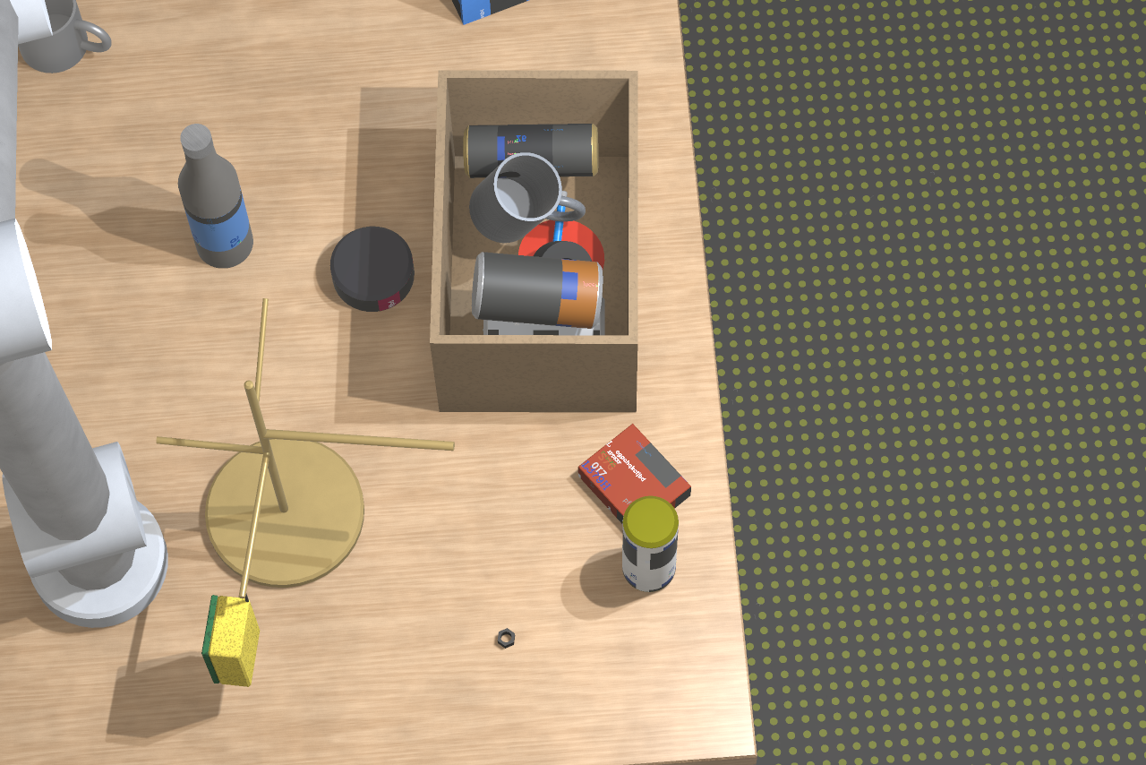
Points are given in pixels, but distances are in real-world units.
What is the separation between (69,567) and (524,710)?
0.459 metres

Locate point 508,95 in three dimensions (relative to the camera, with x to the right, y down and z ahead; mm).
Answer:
(-66, -290, 2940)

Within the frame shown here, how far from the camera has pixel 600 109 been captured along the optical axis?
2966 millimetres

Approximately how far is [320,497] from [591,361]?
1.015 feet

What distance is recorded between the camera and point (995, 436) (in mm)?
3675

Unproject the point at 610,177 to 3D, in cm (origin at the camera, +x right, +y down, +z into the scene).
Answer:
(3.9, -21.5, 304.9)

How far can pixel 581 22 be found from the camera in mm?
3128

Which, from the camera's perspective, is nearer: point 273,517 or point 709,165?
point 273,517

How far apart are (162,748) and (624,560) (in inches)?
19.02

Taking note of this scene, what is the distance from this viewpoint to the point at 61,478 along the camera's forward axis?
8.300 feet

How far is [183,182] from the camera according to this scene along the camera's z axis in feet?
9.456

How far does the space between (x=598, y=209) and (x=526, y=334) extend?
0.194 meters

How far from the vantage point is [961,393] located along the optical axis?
12.135 feet

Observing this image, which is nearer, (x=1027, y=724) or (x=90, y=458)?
(x=90, y=458)

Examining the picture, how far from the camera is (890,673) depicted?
3.552m

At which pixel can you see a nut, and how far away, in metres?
(508, 632), 2.848 metres

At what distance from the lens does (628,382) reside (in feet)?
9.431

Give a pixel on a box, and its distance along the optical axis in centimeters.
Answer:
(632,473), 289.1 centimeters

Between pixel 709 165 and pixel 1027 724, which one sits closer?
pixel 1027 724
